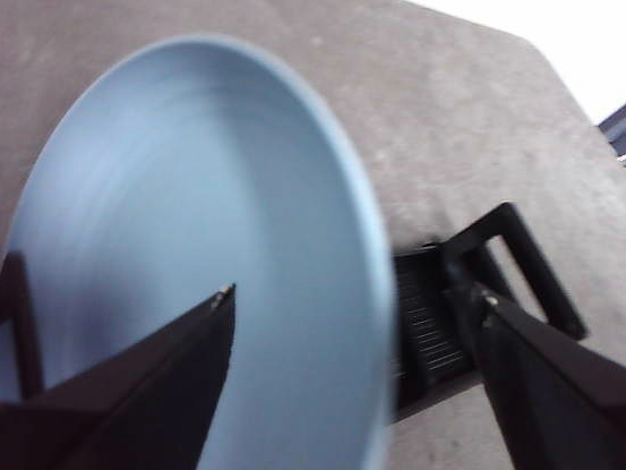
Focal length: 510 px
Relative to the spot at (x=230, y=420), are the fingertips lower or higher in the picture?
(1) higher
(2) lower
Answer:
(1) higher
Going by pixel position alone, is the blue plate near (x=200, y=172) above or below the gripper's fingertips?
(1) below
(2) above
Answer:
(2) above
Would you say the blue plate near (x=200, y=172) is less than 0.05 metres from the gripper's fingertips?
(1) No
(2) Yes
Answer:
(1) No
